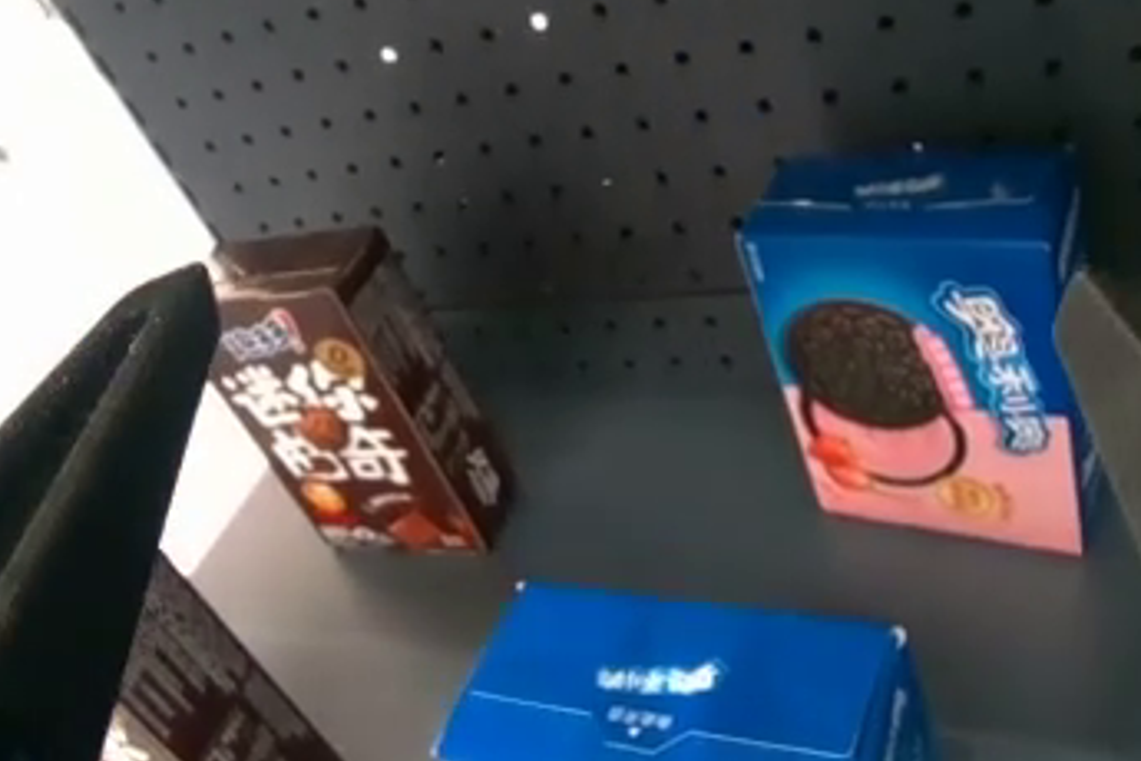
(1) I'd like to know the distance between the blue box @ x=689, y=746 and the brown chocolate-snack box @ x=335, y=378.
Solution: About 25.4 cm
